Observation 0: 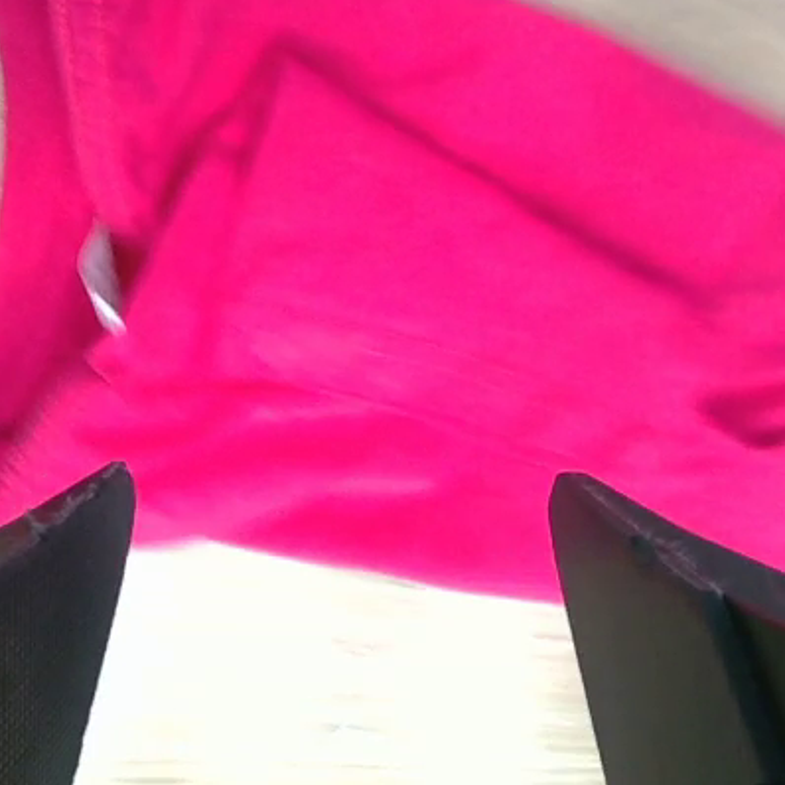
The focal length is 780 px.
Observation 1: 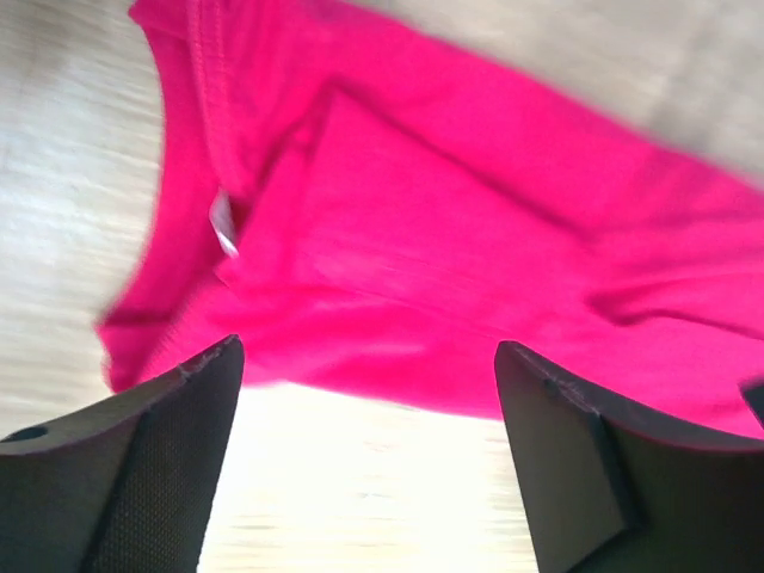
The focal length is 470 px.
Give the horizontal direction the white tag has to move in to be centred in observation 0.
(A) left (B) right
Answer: B
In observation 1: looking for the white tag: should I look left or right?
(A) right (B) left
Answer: B
